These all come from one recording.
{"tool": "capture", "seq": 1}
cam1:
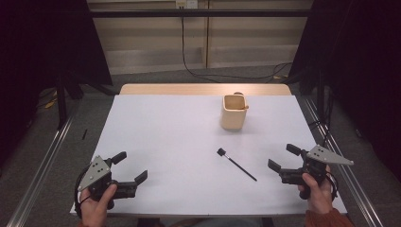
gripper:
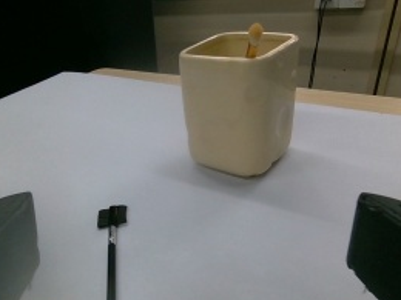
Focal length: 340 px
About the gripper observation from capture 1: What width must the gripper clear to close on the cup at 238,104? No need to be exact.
95 mm.
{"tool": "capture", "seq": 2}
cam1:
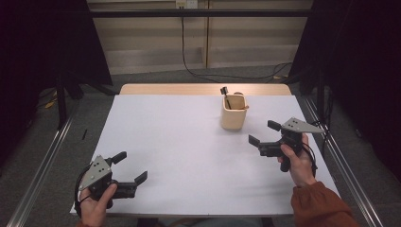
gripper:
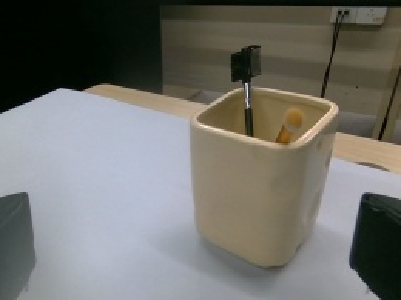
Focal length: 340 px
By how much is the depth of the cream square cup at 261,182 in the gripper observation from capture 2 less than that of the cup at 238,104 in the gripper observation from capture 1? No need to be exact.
58 mm.
